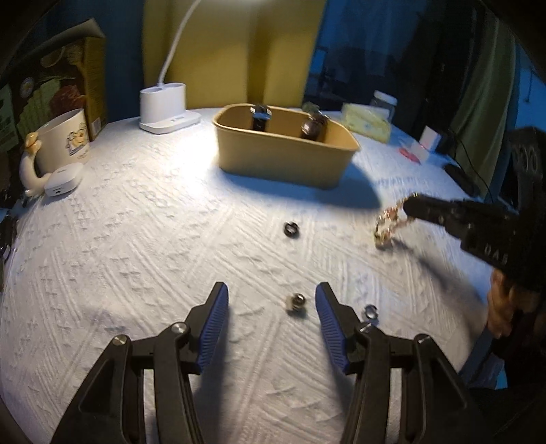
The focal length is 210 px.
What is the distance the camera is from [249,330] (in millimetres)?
117

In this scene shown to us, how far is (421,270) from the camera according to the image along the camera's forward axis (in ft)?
0.555

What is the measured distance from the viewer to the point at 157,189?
0.190 metres

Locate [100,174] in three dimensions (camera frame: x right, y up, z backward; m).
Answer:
(-0.216, 0.075, -0.194)

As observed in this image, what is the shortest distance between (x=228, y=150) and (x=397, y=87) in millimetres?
1331

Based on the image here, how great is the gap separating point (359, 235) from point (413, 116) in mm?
1172

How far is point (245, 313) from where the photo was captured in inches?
4.91

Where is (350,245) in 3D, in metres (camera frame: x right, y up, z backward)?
(0.072, -0.011, -0.179)

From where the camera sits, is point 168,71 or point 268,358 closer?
point 268,358

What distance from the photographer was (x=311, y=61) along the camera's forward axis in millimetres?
367

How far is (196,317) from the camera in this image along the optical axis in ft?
0.276

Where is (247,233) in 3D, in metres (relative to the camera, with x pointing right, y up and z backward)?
(-0.018, 0.000, -0.170)

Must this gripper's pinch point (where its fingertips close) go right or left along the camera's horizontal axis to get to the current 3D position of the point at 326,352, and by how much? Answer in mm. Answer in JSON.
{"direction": "right", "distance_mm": 36}

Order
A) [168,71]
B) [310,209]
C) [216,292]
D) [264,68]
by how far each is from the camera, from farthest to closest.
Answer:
[264,68]
[168,71]
[310,209]
[216,292]

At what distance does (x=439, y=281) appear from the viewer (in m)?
0.163

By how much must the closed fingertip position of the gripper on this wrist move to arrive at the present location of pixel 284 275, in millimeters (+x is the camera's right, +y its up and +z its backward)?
(10, 4, -18)

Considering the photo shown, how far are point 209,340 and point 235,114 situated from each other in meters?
0.273

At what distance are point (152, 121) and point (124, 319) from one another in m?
0.336

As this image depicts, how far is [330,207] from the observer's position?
21.1 centimetres

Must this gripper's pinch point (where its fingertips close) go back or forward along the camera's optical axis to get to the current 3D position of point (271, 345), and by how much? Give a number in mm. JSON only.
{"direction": "back", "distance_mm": 18}

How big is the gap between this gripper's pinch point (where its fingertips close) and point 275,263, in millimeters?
27

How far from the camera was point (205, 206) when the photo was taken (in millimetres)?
184

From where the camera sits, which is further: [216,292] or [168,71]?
[168,71]

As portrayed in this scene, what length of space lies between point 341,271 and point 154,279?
0.140 meters

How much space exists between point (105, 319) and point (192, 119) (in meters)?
0.339

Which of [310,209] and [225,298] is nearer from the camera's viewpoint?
[225,298]

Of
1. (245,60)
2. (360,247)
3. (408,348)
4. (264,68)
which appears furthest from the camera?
(264,68)
